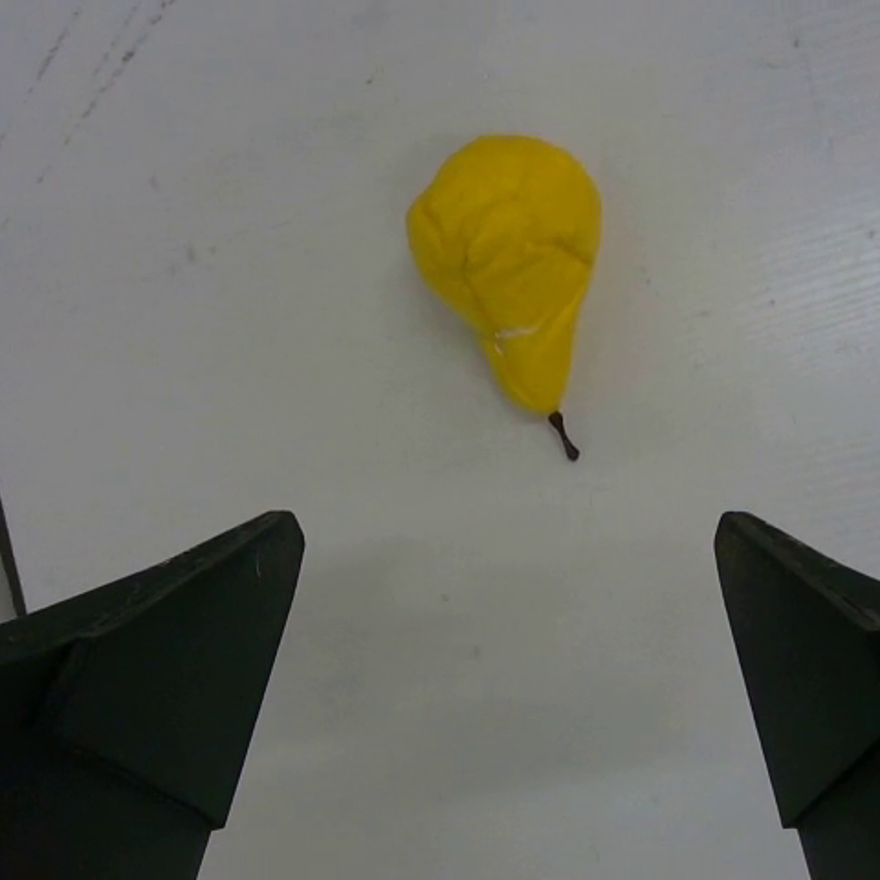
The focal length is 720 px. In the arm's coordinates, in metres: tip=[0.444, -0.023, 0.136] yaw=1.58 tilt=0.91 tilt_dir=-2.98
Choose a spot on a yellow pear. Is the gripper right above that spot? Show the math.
Yellow pear: pixel (506, 224)
Where the gripper would land: (578, 497)
Error right in the image: about -0.013 m
Error up in the image: about 0.085 m
Image right, in the arm's axes = (cos(yaw), sin(yaw)) = (cos(1.58), sin(1.58)) = (-0.009, 1.000)
Image up, in the arm's axes = (-sin(yaw), cos(yaw)) = (-1.000, -0.009)
Move = error right * image right + error up * image up = -0.013 * (-0.009, 1.000) + 0.085 * (-1.000, -0.009) = (-0.085, -0.014) m
Goal = tip + move = (0.444, -0.023) + (-0.085, -0.014) = (0.359, -0.037) m
Length of the move = sqrt((-0.085)^2 + (-0.014)^2) = 0.086 m
Lined up (within 0.02 m)? 0.086 >= 0.02, so no
